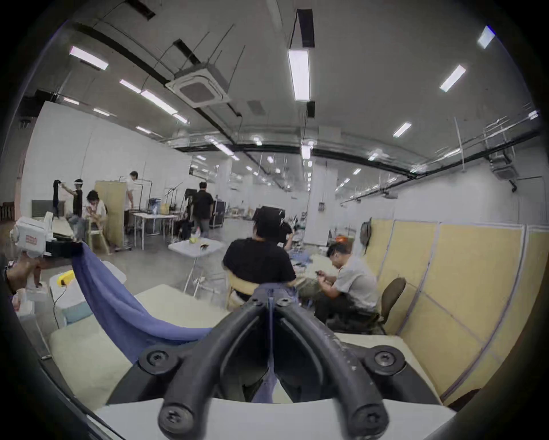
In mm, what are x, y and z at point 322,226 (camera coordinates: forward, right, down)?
(6165, 1875, 228)

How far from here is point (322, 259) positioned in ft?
8.954

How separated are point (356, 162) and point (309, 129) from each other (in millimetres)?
2641

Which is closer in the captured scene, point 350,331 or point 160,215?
point 350,331

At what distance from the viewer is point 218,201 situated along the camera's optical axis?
6637 mm

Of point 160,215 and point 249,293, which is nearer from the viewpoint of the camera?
point 249,293

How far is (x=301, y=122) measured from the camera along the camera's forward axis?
5.948 metres

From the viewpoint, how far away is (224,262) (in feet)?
4.122

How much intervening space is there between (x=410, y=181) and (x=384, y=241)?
6479mm

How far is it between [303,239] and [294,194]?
2.123 metres

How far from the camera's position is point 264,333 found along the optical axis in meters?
0.079

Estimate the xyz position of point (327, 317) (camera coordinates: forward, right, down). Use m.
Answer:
(1.318, 0.503, 0.922)

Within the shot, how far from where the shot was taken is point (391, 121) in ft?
13.879

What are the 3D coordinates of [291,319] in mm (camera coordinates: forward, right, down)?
(70, 8, 48)

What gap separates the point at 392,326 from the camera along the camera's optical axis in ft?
3.970

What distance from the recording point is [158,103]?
98.43 inches

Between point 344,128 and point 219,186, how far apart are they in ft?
20.753

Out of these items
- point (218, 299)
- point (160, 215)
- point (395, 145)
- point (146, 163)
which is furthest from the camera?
point (395, 145)

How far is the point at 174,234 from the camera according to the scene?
4.001 meters

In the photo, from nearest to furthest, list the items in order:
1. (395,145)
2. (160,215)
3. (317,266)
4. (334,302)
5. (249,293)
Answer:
(249,293) → (334,302) → (317,266) → (160,215) → (395,145)

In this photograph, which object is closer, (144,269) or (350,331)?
(350,331)

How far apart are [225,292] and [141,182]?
4.114 metres

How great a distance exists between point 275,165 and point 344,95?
4366 mm
